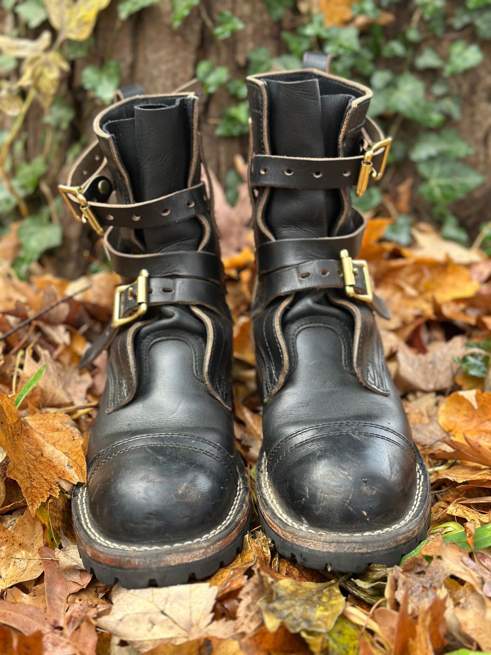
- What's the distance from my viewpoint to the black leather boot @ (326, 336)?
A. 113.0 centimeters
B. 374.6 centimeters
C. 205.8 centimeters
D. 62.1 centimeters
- D
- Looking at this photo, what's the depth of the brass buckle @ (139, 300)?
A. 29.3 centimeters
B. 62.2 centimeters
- B
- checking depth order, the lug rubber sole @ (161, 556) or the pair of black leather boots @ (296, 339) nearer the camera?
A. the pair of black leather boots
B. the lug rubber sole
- B
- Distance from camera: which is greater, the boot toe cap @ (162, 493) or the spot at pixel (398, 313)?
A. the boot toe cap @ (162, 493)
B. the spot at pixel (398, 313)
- B
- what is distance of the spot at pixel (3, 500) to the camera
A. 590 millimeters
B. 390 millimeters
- A
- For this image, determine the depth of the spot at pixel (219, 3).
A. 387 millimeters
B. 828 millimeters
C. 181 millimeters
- B
